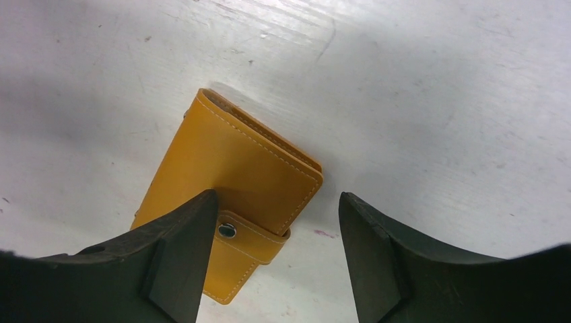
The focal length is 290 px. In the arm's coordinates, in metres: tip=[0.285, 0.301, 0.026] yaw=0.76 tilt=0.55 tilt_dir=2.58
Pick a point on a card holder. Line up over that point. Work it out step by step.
Card holder: at (229, 156)
Where the gripper would land: (277, 196)
Offset right in the image: about -0.023 m
Offset up in the image: about 0.022 m
Image right, in the arm's axes = (cos(yaw), sin(yaw)) = (cos(0.76), sin(0.76)) = (0.725, 0.689)
Image up, in the arm's axes = (-sin(yaw), cos(yaw)) = (-0.689, 0.725)
Move = offset right * image right + offset up * image up = -0.023 * (0.725, 0.689) + 0.022 * (-0.689, 0.725) = (-0.032, 0.000) m
Target = tip + move = (0.285, 0.301) + (-0.032, 0.000) = (0.253, 0.301) m
Distance to move = sqrt((-0.032)^2 + 0.000^2) = 0.032 m
Lined up before moving (within 0.02 m)? 0.032 >= 0.02, so no
